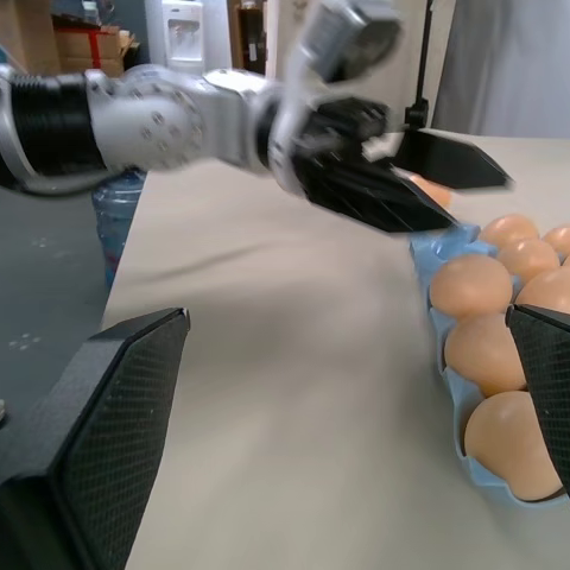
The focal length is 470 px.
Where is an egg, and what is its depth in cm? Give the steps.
Location: (472, 285)
Opposite edges: (430, 292), (509, 278)
Size in pixels = sqrt((509 - 430)**2 + (292 - 278)**2) = 80 px
Real size ~ 4.6 cm
Distance from the camera = focal length * real size / size in pixels = 470 * 4.6 / 80 = 27.0 cm
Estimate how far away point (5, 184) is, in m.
0.274
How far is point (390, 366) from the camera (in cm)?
26.8
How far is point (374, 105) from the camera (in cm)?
27.2
